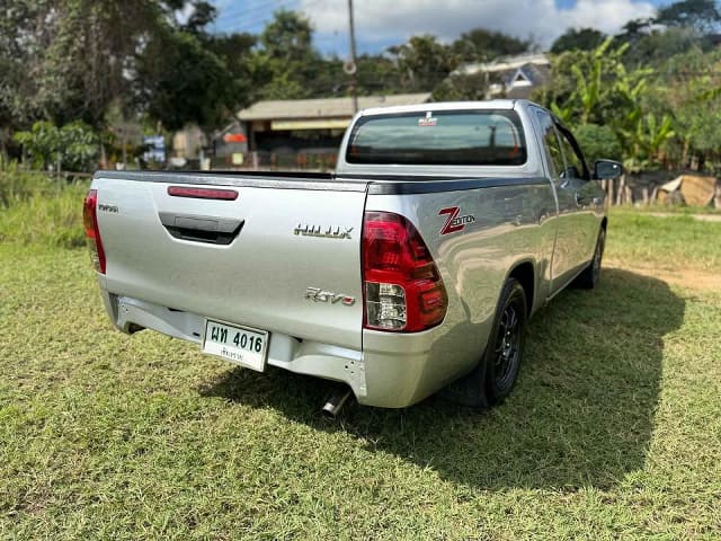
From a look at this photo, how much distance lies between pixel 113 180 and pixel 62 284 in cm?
319

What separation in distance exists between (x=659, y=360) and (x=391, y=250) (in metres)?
2.76

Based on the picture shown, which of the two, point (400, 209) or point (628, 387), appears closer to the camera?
point (400, 209)

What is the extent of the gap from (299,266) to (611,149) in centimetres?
1424

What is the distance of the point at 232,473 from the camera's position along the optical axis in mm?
2586

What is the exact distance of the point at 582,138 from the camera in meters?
14.4

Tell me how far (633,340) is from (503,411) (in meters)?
1.75

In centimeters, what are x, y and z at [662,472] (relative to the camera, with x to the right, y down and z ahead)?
(140, 94, 263)

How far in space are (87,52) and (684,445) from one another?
726 inches

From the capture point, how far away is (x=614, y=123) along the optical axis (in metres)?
15.5

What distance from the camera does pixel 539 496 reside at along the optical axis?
2.47m

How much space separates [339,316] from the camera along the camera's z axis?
7.69 feet

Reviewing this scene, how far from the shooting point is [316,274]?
92.0 inches

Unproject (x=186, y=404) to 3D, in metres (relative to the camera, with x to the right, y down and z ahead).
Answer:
(-1.00, 0.76, 3.24)

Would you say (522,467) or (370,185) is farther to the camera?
(522,467)

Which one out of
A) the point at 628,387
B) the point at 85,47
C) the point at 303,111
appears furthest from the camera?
the point at 303,111

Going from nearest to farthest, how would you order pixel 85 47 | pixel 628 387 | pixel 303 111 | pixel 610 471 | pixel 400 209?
1. pixel 400 209
2. pixel 610 471
3. pixel 628 387
4. pixel 85 47
5. pixel 303 111

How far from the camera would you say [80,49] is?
16.5 metres

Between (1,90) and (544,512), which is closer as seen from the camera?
(544,512)

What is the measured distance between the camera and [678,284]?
619 centimetres

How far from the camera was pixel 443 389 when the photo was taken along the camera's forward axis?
3.00 m

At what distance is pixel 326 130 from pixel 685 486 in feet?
113

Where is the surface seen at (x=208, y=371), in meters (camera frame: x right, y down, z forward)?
(-0.99, 0.66, 3.69)
